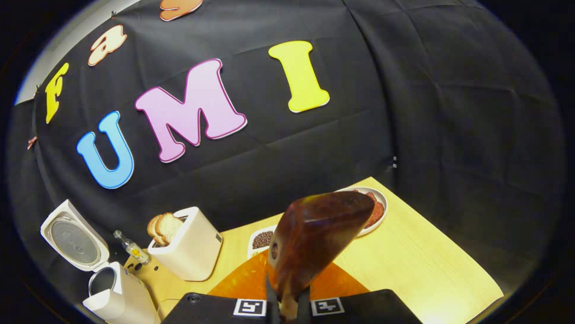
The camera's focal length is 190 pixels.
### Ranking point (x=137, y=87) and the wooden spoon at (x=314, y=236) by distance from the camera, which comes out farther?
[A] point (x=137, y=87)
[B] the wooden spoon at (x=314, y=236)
A

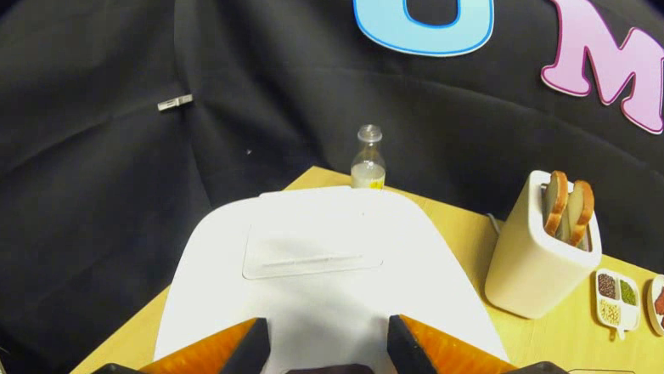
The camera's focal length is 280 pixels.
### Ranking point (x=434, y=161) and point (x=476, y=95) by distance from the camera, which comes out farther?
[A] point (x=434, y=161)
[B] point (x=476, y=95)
A

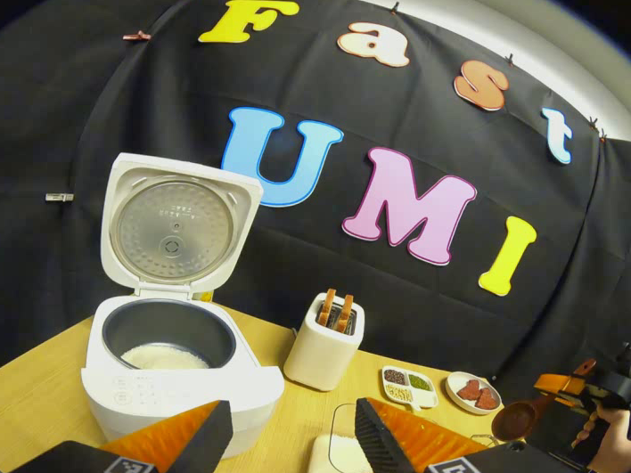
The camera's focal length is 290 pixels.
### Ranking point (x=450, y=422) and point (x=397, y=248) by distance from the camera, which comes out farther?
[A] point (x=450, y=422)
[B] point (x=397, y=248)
B

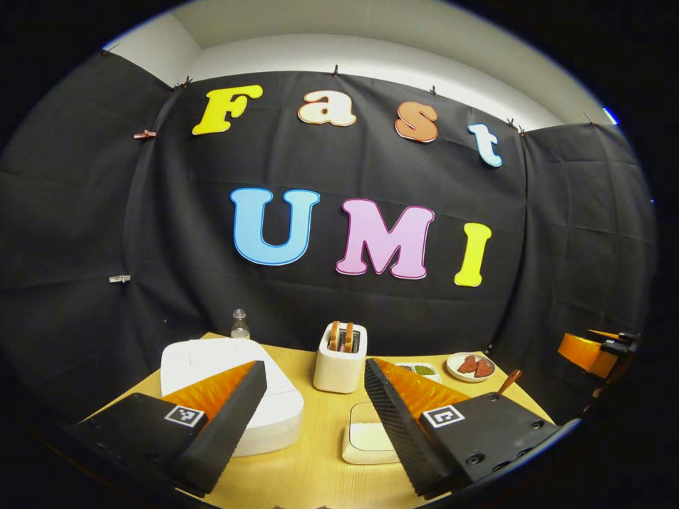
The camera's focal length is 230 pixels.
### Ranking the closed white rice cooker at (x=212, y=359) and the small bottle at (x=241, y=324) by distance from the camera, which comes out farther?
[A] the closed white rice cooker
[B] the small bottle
B

